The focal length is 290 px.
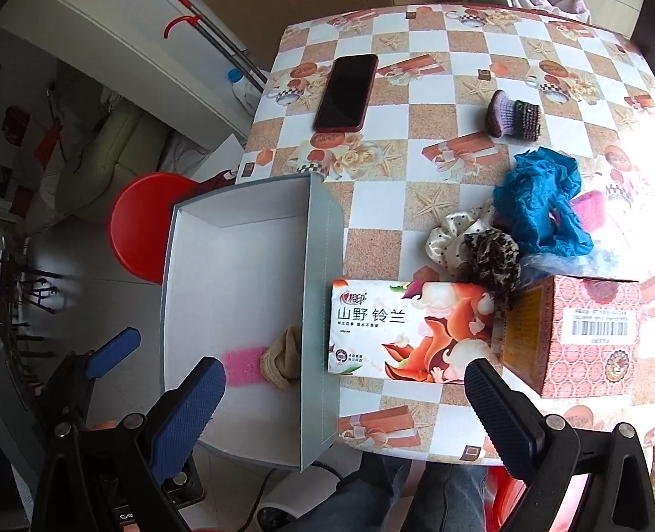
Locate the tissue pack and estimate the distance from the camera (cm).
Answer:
(412, 331), 24.5 cm

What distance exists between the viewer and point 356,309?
0.879ft

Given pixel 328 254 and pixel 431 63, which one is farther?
pixel 431 63

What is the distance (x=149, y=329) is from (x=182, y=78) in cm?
118.1

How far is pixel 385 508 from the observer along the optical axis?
0.403 metres

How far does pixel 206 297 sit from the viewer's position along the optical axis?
15.76 inches

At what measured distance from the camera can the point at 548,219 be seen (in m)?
0.197

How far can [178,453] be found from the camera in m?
0.067

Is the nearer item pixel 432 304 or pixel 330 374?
pixel 432 304

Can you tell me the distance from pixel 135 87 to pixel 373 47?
3.044 ft

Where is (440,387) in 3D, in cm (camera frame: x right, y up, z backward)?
(12.3, -13.3, -28.2)

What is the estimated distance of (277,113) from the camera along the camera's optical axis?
0.440m

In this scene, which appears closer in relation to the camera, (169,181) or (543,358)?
(543,358)

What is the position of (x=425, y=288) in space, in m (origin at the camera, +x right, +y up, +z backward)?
(0.087, -0.020, -0.249)

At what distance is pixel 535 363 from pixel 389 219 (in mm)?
233

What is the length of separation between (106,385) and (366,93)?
2.176 m

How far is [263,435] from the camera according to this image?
0.309 meters

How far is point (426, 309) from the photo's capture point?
244 mm
